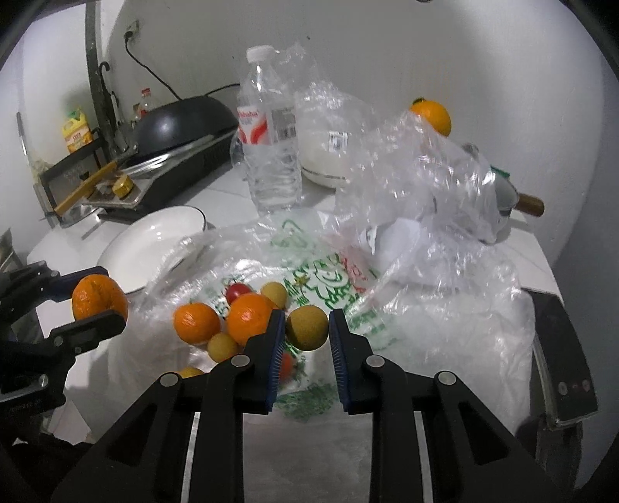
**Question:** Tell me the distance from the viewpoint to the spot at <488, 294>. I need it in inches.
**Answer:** 5.3 inches

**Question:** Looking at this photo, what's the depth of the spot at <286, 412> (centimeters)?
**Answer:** 13.8 centimeters

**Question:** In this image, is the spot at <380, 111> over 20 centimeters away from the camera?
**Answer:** yes

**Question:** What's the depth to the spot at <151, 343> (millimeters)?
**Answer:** 180 millimeters

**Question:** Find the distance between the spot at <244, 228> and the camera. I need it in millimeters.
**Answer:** 239 millimeters

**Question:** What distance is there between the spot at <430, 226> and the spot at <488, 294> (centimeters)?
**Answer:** 7.2 centimeters

